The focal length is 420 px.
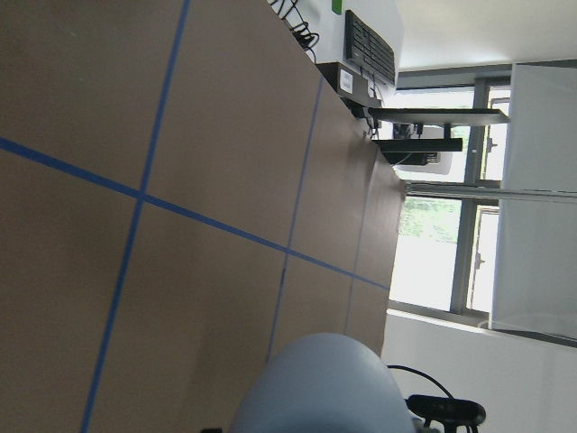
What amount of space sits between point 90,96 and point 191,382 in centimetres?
44.7

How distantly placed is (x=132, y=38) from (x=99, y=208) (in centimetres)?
20.9

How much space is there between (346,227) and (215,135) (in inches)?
23.66

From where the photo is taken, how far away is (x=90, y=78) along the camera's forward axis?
46.1 cm

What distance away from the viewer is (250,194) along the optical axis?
74.7 centimetres

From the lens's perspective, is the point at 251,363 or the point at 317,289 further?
the point at 317,289

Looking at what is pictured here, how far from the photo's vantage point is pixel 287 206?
0.87m

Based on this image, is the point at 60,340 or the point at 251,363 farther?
the point at 251,363

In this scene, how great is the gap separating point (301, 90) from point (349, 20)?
56.4 cm

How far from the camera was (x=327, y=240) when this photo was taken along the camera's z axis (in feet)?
3.46

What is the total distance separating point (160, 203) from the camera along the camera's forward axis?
56.8 centimetres

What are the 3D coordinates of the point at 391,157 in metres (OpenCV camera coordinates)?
(0.339, -0.200, 1.374)

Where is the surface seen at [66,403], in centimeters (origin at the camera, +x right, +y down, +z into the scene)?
(-25.4, 21.2, 47.6)

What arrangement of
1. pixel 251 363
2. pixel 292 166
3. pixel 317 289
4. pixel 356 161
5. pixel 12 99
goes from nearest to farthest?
pixel 12 99 → pixel 251 363 → pixel 292 166 → pixel 317 289 → pixel 356 161

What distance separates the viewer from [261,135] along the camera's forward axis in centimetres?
75.8

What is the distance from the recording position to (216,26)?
2.056ft

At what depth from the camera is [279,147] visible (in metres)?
0.82

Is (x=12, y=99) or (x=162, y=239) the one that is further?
(x=162, y=239)

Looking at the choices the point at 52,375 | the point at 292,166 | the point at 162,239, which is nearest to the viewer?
the point at 52,375

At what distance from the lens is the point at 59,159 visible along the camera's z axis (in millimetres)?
441

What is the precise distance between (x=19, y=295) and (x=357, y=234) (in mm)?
946

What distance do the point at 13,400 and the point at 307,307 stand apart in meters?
0.66

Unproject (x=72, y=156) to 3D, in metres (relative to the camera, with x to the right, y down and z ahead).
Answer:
(-0.234, -0.067, 0.453)
